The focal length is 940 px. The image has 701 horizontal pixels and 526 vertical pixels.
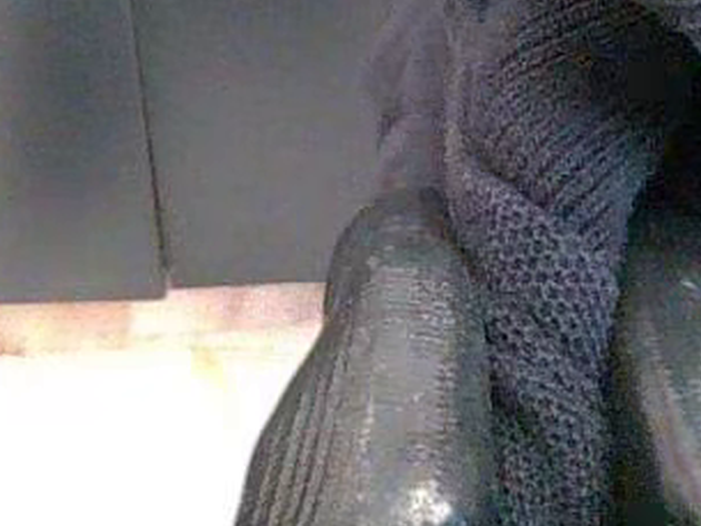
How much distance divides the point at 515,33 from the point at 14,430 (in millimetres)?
1018

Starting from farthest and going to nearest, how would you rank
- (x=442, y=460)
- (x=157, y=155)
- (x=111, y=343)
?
(x=111, y=343), (x=157, y=155), (x=442, y=460)

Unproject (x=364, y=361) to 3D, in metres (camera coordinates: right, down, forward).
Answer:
(0.001, 0.007, 0.064)

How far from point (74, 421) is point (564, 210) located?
100.3cm

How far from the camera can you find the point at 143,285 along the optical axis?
2.748ft

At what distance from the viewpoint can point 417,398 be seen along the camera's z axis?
61 millimetres

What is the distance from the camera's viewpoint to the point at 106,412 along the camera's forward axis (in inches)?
40.24

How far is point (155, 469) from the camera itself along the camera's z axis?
3.216ft

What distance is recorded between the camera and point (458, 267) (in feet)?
0.23

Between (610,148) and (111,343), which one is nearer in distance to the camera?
(610,148)

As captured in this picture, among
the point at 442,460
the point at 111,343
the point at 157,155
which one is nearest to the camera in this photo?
the point at 442,460

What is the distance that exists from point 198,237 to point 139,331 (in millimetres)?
329

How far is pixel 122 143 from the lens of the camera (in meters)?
0.72

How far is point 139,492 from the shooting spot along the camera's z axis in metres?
0.96

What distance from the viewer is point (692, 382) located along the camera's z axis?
6.1 centimetres

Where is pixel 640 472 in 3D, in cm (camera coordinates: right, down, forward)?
(1.9, 1.4, 6.1)

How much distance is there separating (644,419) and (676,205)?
2.4cm

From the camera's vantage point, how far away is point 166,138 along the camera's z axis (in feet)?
2.37

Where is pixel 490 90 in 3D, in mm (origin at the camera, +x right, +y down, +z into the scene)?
(11, -14, 72)

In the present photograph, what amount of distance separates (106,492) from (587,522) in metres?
0.95

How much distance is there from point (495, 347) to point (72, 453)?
38.66 inches

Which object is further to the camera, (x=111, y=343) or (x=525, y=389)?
(x=111, y=343)
